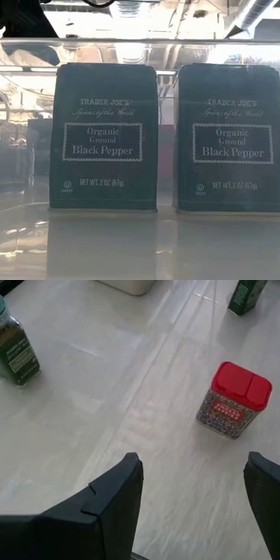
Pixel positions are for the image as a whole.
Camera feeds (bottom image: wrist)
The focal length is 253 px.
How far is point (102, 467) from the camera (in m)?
0.296
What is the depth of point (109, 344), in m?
0.387
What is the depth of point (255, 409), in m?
0.282
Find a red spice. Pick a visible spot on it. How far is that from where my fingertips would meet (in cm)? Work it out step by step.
Where the fingertips would meet: at (192, 467), depth ≈ 11.0 cm
Red spice: at (233, 400), depth ≈ 28.6 cm
Ahead = object depth − fingertip depth = 28.6 − 11.0 = 17.6 cm
Right of the fingertips ≈ 6.3 cm
Down from the fingertips ≈ -4.4 cm
Straight-line distance = √(ahead² + right² + down²) = √(17.6² + 6.3² + (-4.4)²) = 19.2 cm
